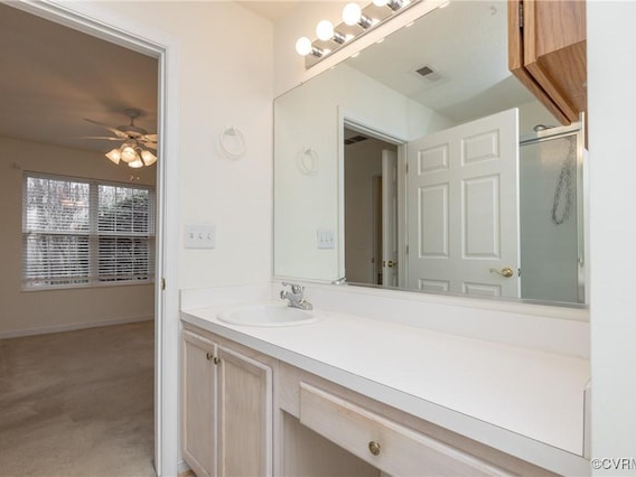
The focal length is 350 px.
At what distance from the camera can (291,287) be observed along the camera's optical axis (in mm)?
1840

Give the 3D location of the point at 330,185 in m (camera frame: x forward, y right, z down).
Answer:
(1.97, 0.07, -0.30)

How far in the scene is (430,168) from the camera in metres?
1.46

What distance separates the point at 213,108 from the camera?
6.02 ft

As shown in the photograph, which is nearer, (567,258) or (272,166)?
(567,258)

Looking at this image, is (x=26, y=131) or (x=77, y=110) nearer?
(x=77, y=110)

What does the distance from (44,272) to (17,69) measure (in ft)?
9.74

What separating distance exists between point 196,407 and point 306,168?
1381mm

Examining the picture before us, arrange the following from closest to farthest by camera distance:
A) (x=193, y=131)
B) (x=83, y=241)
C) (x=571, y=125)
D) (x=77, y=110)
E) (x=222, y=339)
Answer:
(x=571, y=125), (x=222, y=339), (x=193, y=131), (x=77, y=110), (x=83, y=241)

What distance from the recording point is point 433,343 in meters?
1.17

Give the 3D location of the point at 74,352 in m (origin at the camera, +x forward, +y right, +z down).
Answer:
(3.67, -2.66, 1.24)

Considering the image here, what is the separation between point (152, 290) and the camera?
5441mm

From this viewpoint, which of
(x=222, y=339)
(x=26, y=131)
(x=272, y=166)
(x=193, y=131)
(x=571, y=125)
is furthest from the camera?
(x=26, y=131)

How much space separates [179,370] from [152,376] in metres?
1.62

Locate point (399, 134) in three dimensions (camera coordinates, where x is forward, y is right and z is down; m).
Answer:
(1.57, 0.36, -0.46)

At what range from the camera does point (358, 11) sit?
5.24ft

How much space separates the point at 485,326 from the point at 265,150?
150 centimetres

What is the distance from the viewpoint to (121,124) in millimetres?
3803

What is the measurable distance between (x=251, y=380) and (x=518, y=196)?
112 centimetres

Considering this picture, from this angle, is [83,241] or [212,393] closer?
[212,393]

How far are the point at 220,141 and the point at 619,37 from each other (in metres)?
1.69

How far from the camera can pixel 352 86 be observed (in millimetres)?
1803

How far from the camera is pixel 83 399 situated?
8.18 ft
